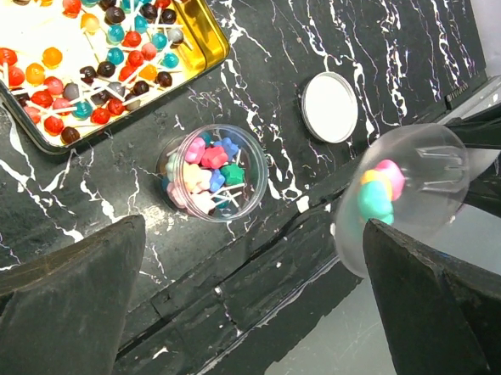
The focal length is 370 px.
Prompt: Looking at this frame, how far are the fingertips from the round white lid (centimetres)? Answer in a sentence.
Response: From the end effector fingertips to the round white lid it is 33.5 cm.

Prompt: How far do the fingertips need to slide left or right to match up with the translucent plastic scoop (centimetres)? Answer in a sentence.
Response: With respect to the gripper tips, the lateral displacement of the translucent plastic scoop is 8.0 cm to the right.

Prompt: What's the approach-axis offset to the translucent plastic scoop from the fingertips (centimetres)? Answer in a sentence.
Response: The remaining forward travel before the fingers are even with the translucent plastic scoop is 3.6 cm.

